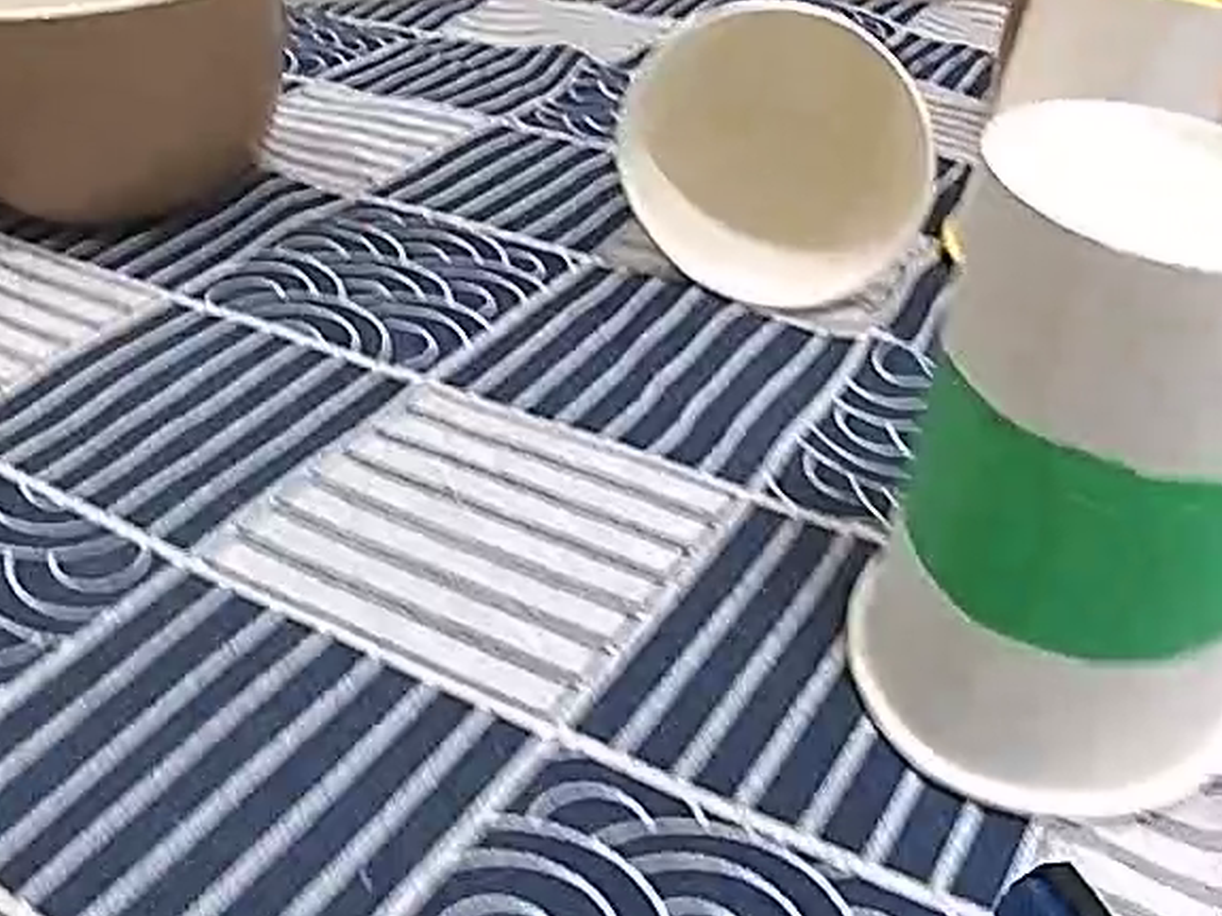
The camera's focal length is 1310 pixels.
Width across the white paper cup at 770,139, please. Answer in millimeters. about 77 mm
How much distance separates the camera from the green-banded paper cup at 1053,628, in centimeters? about 17.1 cm
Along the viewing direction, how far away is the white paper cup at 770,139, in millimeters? about 307 mm
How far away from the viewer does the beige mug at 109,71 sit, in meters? about 0.308 m
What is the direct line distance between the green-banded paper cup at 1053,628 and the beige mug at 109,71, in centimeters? about 25.3 cm
